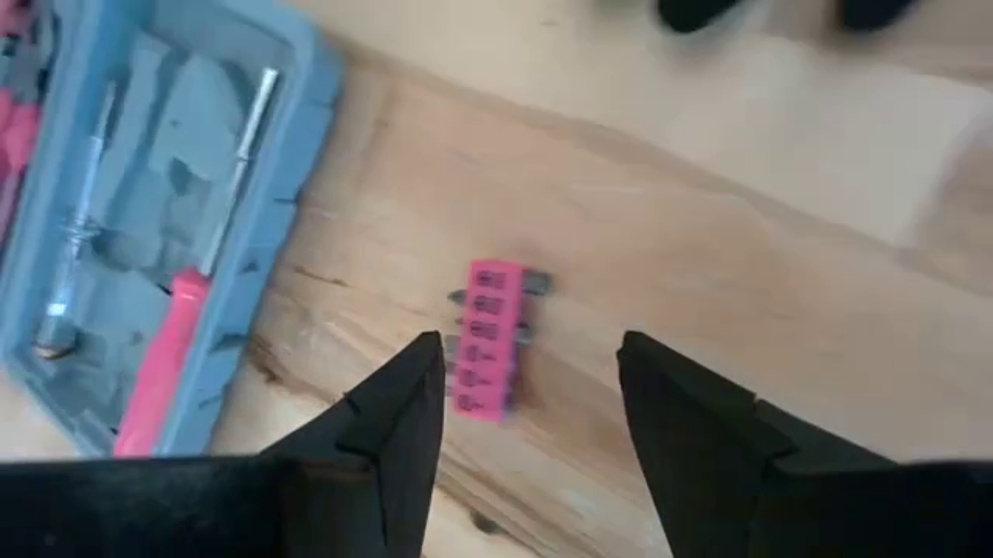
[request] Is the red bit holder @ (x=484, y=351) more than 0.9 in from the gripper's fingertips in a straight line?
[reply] yes
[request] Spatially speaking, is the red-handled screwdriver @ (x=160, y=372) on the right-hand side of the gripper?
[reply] no
